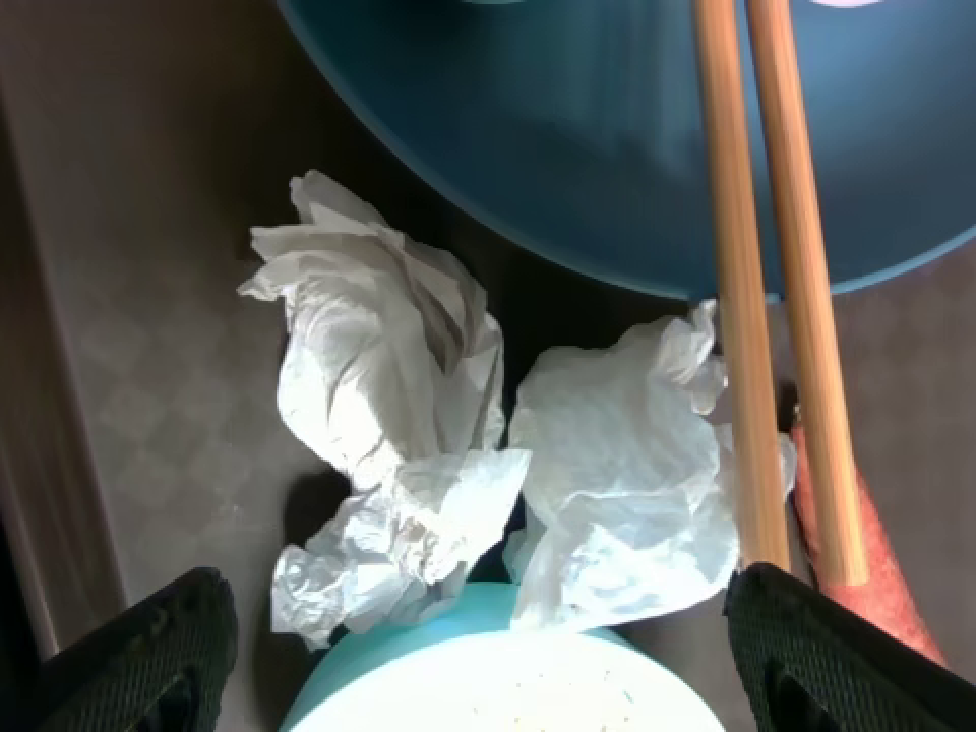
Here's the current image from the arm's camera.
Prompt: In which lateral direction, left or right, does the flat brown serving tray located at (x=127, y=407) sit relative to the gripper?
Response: Left, no doubt.

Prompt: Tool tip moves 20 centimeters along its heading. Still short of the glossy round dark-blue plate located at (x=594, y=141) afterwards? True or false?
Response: False.

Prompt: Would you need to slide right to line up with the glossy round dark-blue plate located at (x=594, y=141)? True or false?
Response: True.

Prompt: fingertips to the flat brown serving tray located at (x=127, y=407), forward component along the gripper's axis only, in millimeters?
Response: Approximately 68 millimeters.

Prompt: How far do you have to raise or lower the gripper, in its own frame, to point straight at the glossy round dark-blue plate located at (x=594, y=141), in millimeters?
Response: You'd move 50 millimeters up.

